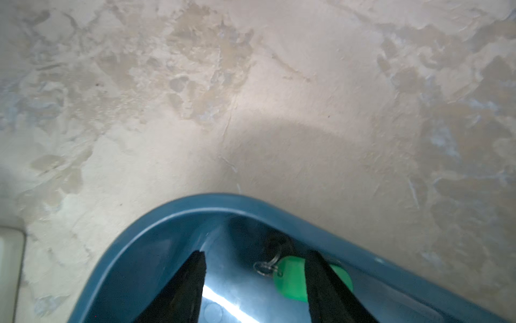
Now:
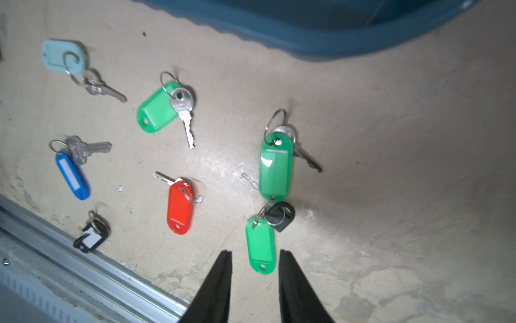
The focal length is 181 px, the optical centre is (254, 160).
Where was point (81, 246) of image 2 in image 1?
out of view
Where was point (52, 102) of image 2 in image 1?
out of view
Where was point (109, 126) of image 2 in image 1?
out of view
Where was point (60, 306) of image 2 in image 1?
out of view
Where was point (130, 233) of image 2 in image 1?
out of view
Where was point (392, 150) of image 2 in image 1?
out of view
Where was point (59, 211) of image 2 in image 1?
out of view
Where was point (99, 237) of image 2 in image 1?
out of view
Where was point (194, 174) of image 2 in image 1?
out of view
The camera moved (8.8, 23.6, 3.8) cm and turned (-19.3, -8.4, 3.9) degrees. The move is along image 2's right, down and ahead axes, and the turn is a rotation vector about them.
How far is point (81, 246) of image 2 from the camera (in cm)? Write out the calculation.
Same point in image 1: out of view, so can't triangulate
Depth by eye ≈ 19.3 cm
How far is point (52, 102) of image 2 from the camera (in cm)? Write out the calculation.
Same point in image 1: out of view, so can't triangulate
Depth by eye ≈ 16.5 cm
